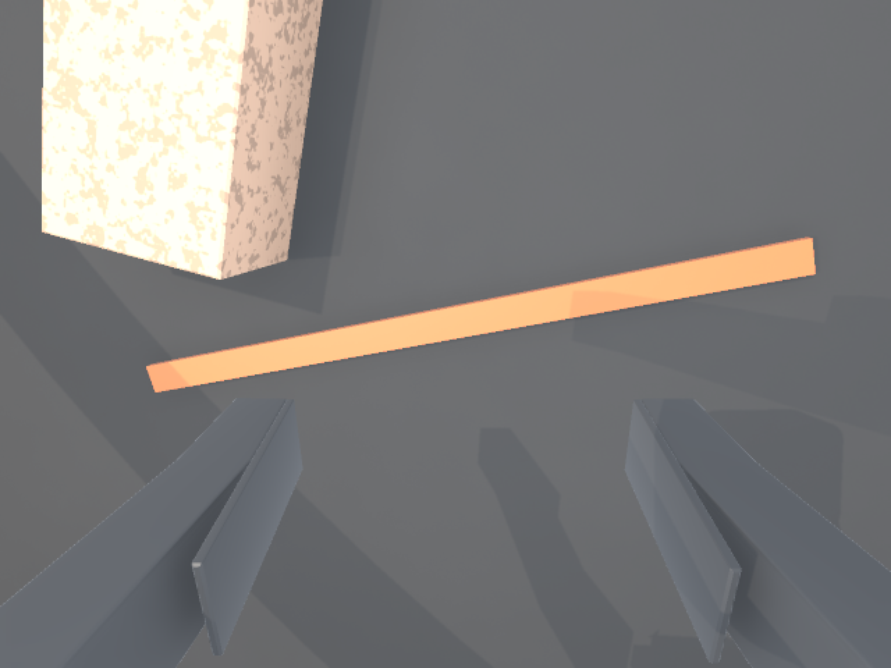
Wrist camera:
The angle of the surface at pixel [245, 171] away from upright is 0°.
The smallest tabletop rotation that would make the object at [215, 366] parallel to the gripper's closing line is 13°.
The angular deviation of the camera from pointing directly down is 18°.
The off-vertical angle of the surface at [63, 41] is 90°.
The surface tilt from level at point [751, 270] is 0°.
